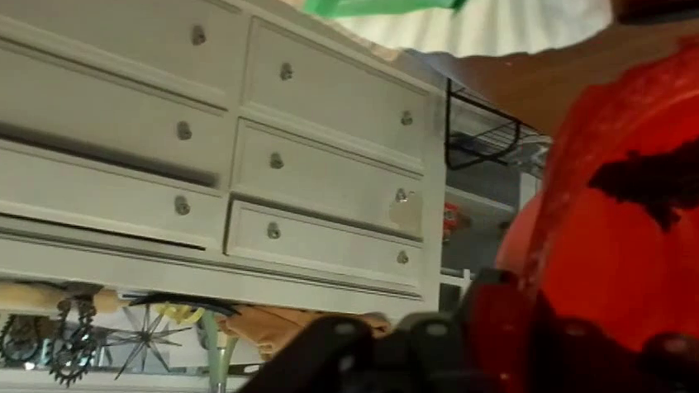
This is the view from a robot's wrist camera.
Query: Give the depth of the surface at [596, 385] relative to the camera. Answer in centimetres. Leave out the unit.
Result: 9.7
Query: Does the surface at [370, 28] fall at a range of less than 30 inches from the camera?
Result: yes
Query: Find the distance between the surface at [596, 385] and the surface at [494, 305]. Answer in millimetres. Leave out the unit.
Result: 37
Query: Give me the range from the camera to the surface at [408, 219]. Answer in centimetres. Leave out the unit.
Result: 203.1
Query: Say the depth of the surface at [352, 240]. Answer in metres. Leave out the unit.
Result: 1.886
